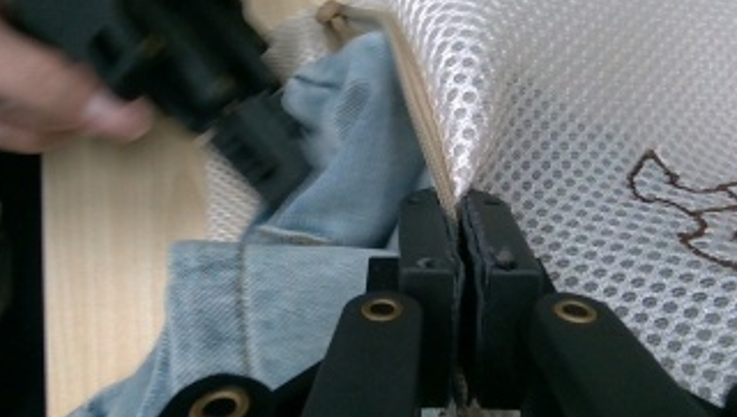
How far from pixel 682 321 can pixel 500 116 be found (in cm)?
6.9

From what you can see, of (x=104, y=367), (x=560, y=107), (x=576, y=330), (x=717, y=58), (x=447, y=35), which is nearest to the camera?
(x=576, y=330)

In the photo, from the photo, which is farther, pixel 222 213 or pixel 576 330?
pixel 222 213

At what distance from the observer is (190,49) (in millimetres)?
157

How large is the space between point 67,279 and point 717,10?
0.294 metres

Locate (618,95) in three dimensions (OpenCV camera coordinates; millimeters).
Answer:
(85, -39, 165)

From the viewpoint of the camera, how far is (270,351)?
0.520 ft

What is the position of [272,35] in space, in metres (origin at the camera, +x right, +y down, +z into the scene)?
(-0.049, -0.089, 0.256)

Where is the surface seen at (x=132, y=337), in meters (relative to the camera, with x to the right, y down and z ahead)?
(-0.098, 0.054, 0.215)

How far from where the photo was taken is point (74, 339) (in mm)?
220

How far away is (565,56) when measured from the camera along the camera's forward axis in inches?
6.15

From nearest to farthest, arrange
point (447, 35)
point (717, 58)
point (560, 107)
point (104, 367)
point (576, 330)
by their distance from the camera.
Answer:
point (576, 330)
point (447, 35)
point (560, 107)
point (717, 58)
point (104, 367)

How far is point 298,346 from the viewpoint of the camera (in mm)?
159

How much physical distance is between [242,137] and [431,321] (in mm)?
118

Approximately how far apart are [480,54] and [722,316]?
3.51 inches

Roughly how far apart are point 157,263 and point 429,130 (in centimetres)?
15.2

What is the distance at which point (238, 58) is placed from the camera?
0.193 metres

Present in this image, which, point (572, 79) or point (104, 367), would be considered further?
point (104, 367)

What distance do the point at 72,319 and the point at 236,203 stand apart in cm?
8.5

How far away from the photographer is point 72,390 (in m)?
0.212

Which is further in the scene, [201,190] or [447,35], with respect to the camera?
[201,190]

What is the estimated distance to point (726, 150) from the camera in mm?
174

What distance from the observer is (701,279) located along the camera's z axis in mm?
130
